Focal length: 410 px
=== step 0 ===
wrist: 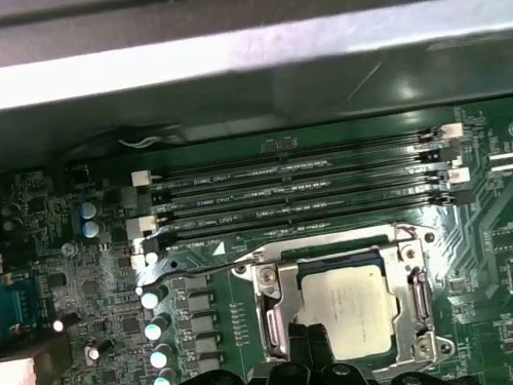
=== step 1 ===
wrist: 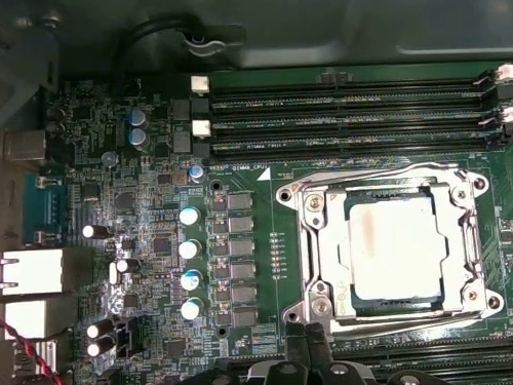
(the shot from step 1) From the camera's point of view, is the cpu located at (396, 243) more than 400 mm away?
No.
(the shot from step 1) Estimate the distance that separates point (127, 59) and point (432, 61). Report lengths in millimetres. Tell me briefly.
Somewhere around 147 mm.
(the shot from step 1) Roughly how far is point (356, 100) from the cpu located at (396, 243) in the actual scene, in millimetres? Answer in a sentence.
The distance is about 70 mm.
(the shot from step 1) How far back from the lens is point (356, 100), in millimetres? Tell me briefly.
Around 192 mm.
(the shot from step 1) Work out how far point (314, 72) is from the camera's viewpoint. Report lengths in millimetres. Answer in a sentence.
I'd say 195 mm.
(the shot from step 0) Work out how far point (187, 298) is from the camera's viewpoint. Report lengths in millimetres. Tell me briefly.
Roughly 197 mm.
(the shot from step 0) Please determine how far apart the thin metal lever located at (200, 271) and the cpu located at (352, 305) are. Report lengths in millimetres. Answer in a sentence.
My estimate is 74 mm.
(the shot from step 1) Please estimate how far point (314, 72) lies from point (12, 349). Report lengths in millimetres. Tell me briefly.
Roughly 175 mm.
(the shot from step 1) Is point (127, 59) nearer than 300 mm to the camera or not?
Yes.
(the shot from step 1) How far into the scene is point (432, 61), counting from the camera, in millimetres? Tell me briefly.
Roughly 196 mm.
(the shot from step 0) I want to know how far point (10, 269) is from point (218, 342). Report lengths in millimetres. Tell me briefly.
Just about 107 mm.
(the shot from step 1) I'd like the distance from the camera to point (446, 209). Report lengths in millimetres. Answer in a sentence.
It's roughly 181 mm from the lens.
